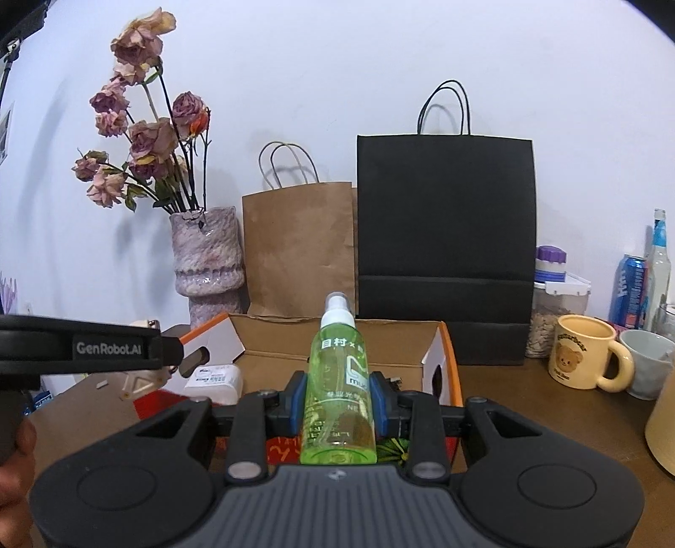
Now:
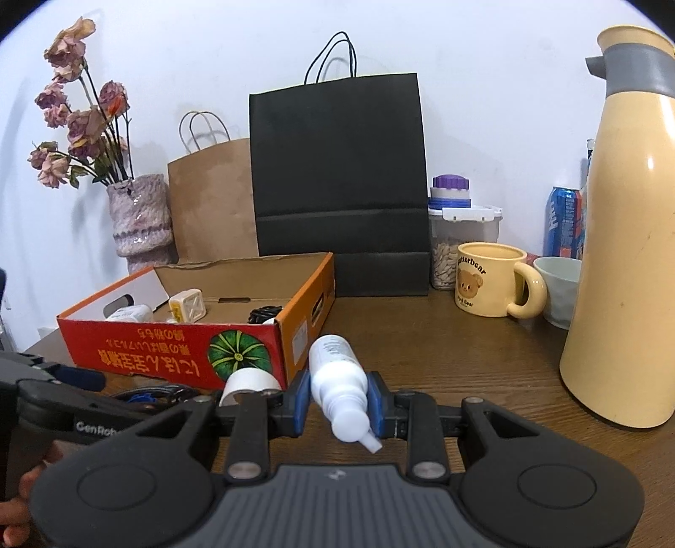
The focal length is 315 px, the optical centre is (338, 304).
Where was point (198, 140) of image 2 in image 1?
[279, 174]
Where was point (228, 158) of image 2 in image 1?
[320, 201]
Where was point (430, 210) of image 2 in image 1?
[535, 283]
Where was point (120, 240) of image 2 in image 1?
[184, 277]
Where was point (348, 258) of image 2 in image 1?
[451, 326]
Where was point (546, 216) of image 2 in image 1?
[614, 283]
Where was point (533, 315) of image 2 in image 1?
[620, 388]
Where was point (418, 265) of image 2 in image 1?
[518, 336]
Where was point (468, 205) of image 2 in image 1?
[564, 278]
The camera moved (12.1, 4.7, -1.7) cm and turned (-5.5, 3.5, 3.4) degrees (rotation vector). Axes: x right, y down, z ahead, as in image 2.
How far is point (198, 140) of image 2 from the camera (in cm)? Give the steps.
Match in image 1: (279, 174)
Lens distortion: too large to triangulate
Depth ≈ 51.8 cm
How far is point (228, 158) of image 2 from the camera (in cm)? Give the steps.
Match in image 1: (320, 201)
Lens distortion: too large to triangulate
Depth ≈ 47.1 cm
